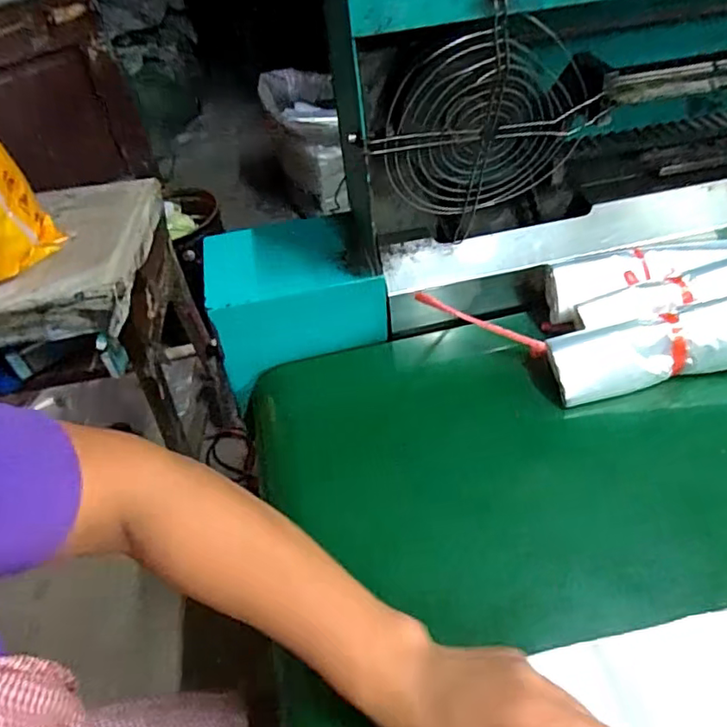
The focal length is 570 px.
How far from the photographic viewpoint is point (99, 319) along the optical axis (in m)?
0.922

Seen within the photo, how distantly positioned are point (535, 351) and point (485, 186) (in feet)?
0.529

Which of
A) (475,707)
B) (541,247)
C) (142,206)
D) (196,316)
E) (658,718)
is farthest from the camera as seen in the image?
(196,316)

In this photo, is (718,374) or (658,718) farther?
(718,374)

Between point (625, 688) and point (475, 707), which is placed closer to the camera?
point (475, 707)

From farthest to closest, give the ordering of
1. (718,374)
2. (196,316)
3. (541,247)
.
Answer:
1. (196,316)
2. (541,247)
3. (718,374)

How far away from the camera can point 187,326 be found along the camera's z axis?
1.353 metres

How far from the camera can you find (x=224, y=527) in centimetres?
33.6

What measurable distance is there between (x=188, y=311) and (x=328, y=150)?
664 mm

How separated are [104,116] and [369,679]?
1.755 metres

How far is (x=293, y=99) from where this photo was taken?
1.775 m

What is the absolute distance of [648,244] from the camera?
1.868ft

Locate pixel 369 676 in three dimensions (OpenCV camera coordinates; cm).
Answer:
(0.4, 16.6, 31.9)

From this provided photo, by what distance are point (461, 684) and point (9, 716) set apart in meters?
0.206

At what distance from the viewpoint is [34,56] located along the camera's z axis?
4.732 feet

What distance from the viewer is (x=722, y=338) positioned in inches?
19.12

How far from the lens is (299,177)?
1794mm

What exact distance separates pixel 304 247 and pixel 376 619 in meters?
0.362

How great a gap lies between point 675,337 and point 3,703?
20.07 inches

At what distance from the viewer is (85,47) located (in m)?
1.562

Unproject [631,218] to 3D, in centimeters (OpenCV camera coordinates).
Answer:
(27.5, -15.0, 56.5)

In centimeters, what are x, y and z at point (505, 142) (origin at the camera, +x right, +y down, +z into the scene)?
(11.8, -18.5, 45.8)

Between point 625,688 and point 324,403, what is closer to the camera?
point 625,688
